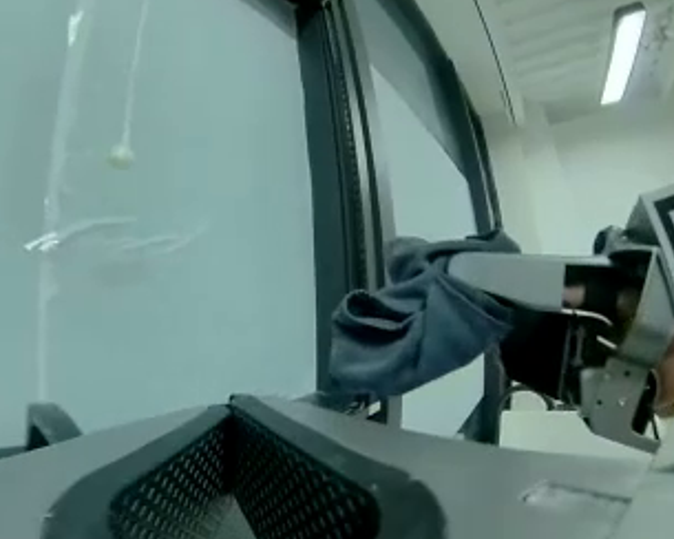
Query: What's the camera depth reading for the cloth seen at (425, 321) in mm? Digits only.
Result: 246
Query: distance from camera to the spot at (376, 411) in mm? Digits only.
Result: 488
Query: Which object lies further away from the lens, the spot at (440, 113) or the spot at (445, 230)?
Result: spot at (440, 113)
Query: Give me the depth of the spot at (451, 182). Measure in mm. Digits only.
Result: 1525
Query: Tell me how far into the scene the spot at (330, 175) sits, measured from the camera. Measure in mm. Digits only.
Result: 525
